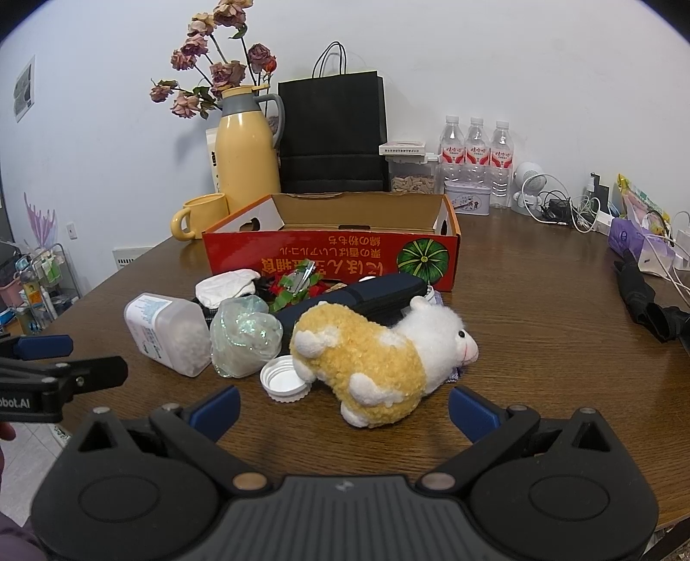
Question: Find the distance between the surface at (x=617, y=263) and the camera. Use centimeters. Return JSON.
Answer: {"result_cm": 38.2}

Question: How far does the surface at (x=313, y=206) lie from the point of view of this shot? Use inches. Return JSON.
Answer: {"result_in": 22.4}

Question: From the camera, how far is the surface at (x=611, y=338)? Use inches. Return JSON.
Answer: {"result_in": 10.5}

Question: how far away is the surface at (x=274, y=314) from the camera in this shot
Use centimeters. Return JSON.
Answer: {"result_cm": 27.9}

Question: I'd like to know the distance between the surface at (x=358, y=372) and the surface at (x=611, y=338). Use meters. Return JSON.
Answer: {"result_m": 0.301}

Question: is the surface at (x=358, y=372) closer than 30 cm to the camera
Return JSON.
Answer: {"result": true}

